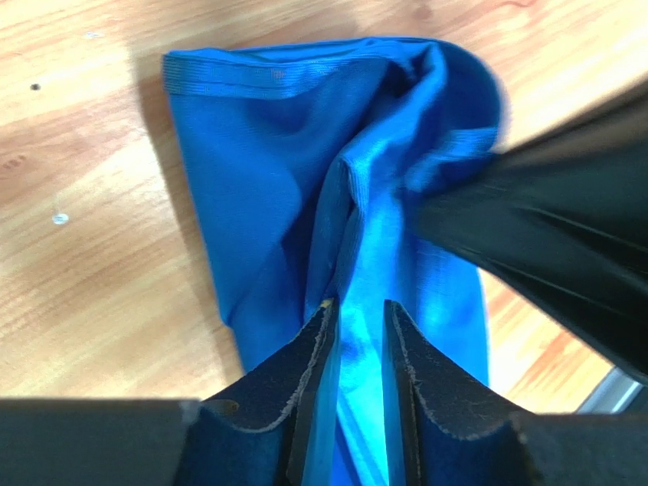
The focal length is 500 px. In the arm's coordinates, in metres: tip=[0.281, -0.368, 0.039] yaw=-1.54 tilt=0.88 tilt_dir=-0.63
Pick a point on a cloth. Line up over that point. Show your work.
Cloth: at (328, 188)
Where the gripper would land: (360, 313)
Error right in the image ≈ -0.009 m
Error up in the image ≈ 0.037 m
Image right, in the arm's axes = (cos(yaw), sin(yaw)) = (cos(-1.54), sin(-1.54)) = (0.031, -1.000)
Image up, in the arm's axes = (-sin(yaw), cos(yaw)) = (1.000, 0.031)
Move = error right × image right + error up × image up = -0.009 × (0.031, -1.000) + 0.037 × (1.000, 0.031) = (0.037, 0.010) m
Target = tip + move = (0.281, -0.368) + (0.037, 0.010) = (0.318, -0.358) m
Distance to move = √(0.037² + 0.010²) = 0.038 m
Already lined up (within 0.02 m)? 0.038 ≥ 0.02, so no
